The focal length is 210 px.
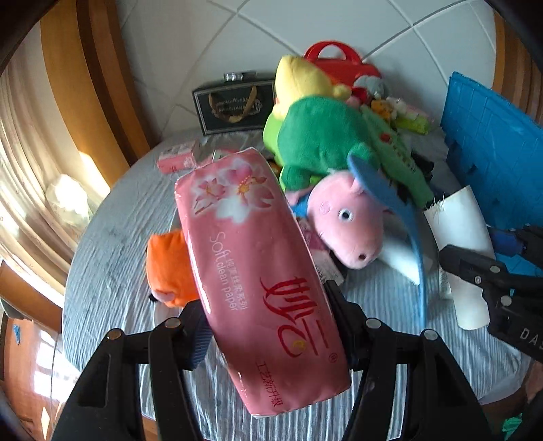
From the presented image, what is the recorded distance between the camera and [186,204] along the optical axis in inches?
3.74

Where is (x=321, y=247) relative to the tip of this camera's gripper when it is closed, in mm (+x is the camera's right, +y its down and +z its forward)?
(63, -13, 127)

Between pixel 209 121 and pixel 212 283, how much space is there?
74.4 cm

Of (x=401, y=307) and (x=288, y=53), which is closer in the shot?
(x=401, y=307)

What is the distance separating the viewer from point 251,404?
67mm

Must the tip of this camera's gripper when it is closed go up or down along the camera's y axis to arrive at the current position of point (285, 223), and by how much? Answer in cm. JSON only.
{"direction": "up", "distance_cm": 3.8}

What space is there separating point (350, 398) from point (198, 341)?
254 mm

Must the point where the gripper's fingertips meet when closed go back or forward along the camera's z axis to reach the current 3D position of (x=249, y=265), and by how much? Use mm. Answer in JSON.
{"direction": "back", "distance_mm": 47}

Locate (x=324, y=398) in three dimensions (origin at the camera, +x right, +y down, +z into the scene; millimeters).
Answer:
(22, 71, 65)

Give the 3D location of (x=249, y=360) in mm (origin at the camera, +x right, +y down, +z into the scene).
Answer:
(-9, 53, 72)

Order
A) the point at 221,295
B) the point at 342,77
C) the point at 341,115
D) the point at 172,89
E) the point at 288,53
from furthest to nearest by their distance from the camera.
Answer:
the point at 172,89, the point at 288,53, the point at 342,77, the point at 341,115, the point at 221,295

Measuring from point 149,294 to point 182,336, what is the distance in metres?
0.325

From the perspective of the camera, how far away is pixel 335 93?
0.848ft

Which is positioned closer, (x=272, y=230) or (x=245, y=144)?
(x=272, y=230)

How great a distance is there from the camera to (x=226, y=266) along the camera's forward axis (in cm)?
8.4

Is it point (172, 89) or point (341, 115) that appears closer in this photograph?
point (341, 115)

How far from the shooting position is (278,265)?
3.26 inches

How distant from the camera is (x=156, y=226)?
0.430 m

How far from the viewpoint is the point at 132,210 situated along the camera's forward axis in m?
0.481

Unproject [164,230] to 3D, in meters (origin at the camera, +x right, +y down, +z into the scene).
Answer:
(-0.233, 0.002, 0.416)

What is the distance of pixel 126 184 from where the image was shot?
57.5 cm

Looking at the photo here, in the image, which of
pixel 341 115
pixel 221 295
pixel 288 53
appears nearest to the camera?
pixel 221 295

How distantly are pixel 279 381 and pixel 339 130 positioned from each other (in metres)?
0.267

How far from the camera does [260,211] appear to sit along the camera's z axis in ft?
0.294

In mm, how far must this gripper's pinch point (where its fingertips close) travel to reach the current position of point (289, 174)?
188

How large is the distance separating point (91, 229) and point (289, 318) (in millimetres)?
672
